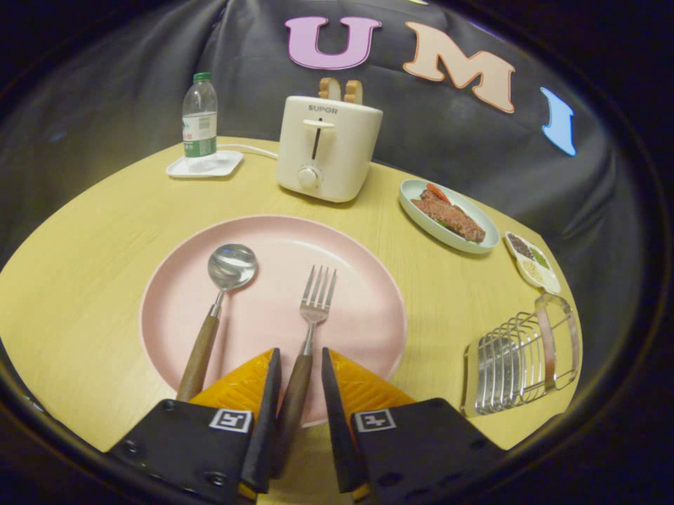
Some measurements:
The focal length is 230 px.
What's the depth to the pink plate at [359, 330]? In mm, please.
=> 180mm.
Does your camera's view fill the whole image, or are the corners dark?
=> The corners are dark, because the wide-angle view is surrounded by a black rounded border.
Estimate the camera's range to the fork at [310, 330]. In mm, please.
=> 163mm.
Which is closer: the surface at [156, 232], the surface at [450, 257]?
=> The surface at [156, 232].
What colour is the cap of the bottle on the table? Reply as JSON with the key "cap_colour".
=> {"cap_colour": "green"}
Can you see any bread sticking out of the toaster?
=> Yes, slices of bread are sticking out of the top of the toaster.
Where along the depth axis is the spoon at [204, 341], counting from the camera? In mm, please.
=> 114mm.
